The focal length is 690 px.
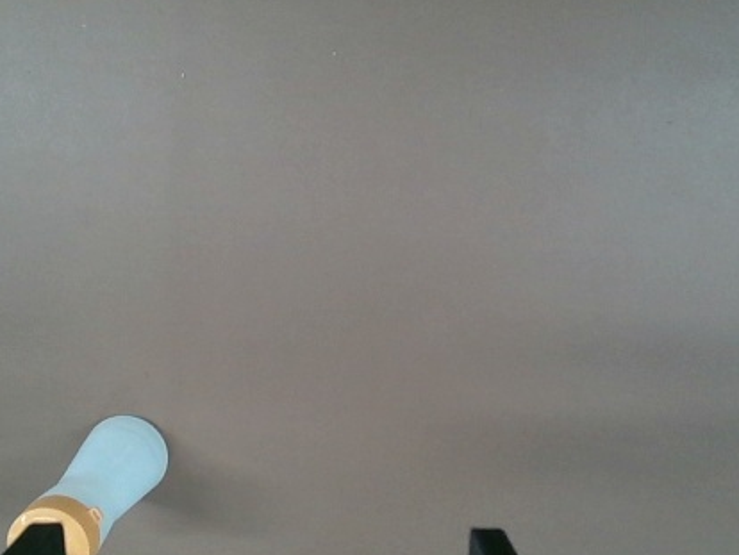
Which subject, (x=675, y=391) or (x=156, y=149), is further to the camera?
(x=675, y=391)

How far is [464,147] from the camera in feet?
1.789

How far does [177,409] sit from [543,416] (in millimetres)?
302

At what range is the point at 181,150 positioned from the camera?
53.8cm

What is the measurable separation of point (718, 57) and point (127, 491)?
548 millimetres

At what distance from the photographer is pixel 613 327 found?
56.7 centimetres

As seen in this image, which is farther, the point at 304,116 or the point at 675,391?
the point at 675,391

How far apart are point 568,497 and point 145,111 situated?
0.466m

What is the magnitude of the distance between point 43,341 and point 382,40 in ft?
1.201

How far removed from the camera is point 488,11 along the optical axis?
533 mm

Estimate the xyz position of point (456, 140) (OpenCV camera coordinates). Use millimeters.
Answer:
(66, -106, 544)

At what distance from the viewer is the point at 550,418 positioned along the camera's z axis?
0.575m

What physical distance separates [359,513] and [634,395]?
0.807 feet

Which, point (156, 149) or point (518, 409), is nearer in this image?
point (156, 149)

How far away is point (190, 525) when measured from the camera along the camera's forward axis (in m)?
0.577

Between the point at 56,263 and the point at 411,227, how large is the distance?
289 mm

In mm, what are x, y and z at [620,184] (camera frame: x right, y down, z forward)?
(194, -72, 553)

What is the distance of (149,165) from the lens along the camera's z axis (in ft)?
1.766

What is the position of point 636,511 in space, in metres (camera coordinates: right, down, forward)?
(0.222, 0.196, 0.587)

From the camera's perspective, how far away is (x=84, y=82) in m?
0.529

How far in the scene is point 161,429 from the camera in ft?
1.855
